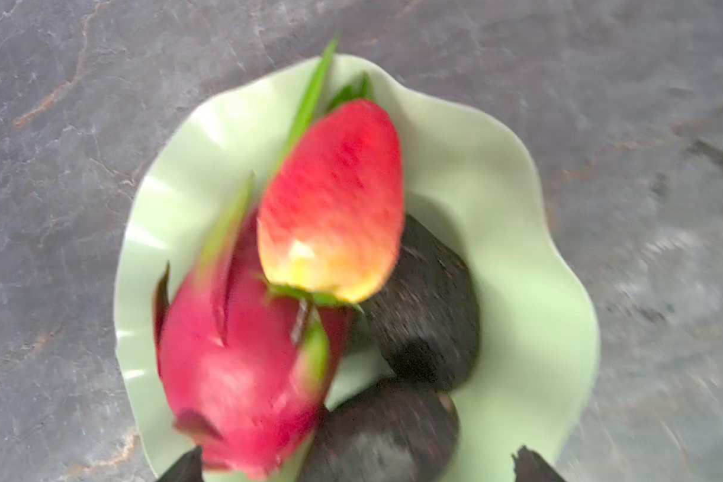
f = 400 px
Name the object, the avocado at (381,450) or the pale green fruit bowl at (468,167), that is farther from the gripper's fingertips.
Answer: pale green fruit bowl
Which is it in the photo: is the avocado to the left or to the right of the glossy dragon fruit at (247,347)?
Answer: right
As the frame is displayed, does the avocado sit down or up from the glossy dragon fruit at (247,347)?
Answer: down
